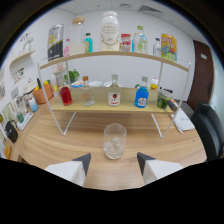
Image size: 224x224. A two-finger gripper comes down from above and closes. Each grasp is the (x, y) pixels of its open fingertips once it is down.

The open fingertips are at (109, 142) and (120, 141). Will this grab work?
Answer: No

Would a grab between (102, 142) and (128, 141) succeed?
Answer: Yes

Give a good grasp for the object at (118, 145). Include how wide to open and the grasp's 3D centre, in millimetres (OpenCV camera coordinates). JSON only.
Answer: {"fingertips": [[101, 137], [129, 138]], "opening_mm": 83, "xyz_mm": [9, 74, 246]}

